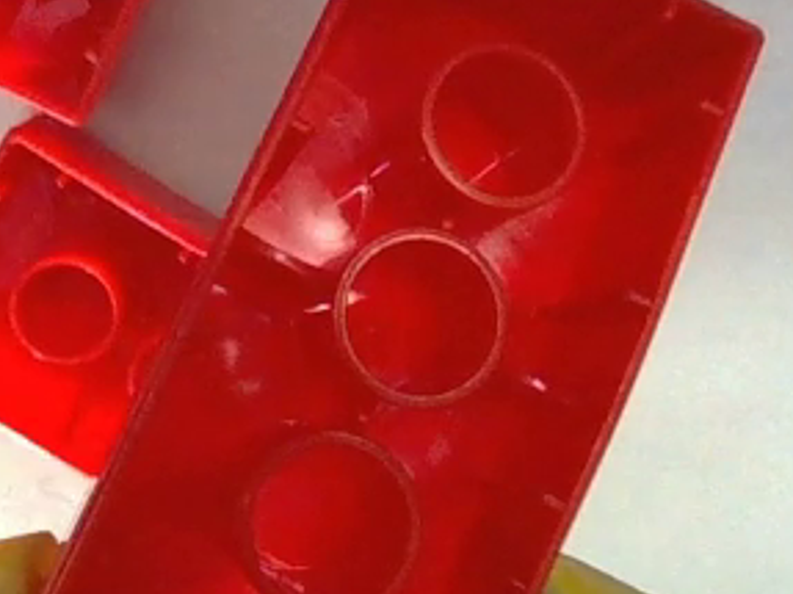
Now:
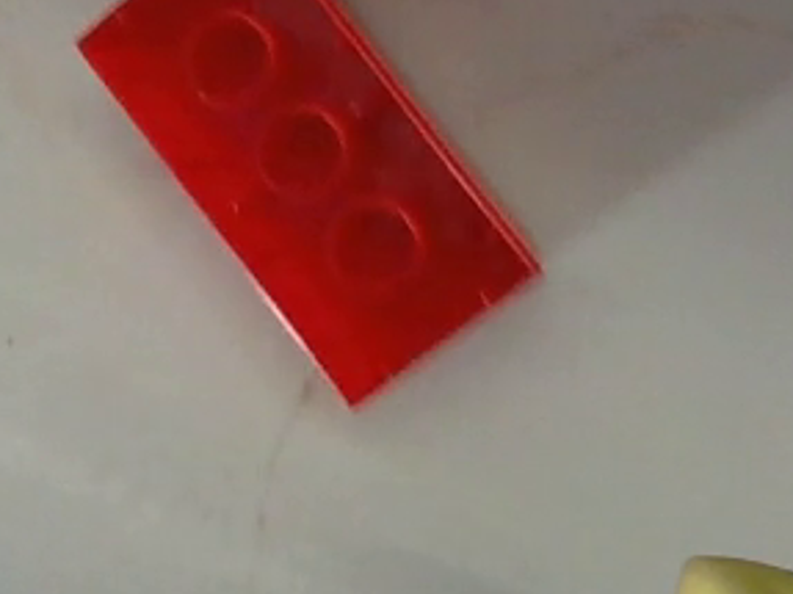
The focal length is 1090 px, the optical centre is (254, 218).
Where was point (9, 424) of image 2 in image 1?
out of view
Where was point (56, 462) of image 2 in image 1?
out of view
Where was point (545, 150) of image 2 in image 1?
hidden
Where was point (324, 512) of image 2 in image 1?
out of view
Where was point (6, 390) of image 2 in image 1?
out of view
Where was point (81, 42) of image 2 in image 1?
out of view
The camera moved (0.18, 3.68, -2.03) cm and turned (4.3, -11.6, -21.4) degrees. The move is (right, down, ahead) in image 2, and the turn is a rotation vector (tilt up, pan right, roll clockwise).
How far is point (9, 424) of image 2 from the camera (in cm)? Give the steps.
Same point in image 1: out of view, so can't triangulate
Estimated depth ≈ 18.4 cm
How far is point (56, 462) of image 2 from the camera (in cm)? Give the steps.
Same point in image 1: out of view, so can't triangulate
Estimated depth ≈ 18.3 cm
